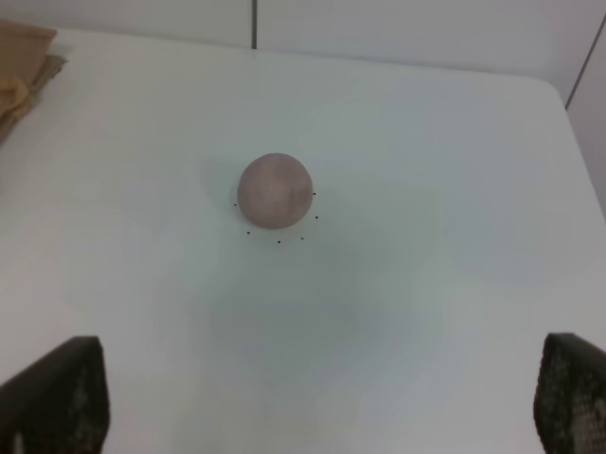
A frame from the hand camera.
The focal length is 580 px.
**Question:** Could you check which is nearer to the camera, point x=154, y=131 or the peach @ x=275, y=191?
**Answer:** the peach @ x=275, y=191

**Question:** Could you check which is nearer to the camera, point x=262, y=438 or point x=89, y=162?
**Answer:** point x=262, y=438

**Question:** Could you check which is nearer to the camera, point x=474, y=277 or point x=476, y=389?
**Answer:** point x=476, y=389

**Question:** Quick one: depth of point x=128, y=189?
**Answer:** 52 centimetres

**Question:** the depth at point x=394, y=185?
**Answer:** 54 centimetres

